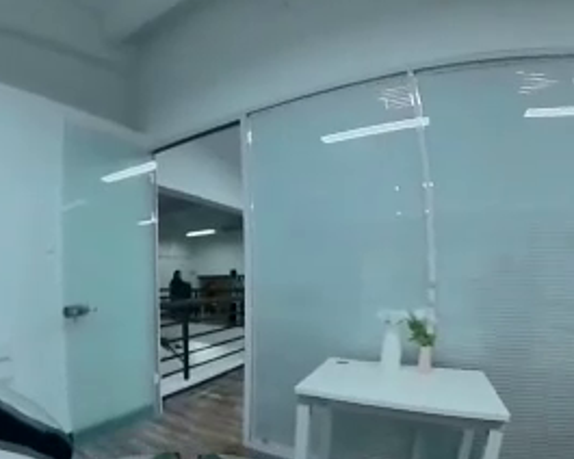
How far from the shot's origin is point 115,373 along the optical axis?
1900mm

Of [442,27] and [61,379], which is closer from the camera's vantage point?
[61,379]

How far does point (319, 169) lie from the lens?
2004 mm

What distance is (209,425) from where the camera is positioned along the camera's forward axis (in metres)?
2.099

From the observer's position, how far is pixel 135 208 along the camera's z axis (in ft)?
7.473

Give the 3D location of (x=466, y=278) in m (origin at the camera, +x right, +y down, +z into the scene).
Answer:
(0.910, 0.216, 1.639)

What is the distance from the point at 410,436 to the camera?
1.578 meters

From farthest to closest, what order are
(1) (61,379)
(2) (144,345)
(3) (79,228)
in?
(2) (144,345) > (3) (79,228) > (1) (61,379)

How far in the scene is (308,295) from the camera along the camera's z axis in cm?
191.6

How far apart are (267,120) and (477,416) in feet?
6.311

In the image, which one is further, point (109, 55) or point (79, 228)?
point (109, 55)

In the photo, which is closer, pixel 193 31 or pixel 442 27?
pixel 442 27

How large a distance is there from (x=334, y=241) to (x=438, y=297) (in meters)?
0.623

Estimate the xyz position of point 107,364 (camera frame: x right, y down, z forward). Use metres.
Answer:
(-1.188, 0.912, 1.850)

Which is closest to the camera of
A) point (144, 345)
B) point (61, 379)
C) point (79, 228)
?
point (61, 379)

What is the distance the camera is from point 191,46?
245.9 centimetres

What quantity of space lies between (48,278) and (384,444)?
2184 mm

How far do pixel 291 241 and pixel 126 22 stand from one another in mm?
2166

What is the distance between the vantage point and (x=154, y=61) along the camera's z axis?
8.504ft

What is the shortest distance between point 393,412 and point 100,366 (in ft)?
5.882

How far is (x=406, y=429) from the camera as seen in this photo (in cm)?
159.5

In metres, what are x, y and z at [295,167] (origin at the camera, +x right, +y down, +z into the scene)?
(0.058, -0.374, 2.055)

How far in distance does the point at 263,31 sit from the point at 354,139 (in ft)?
3.483
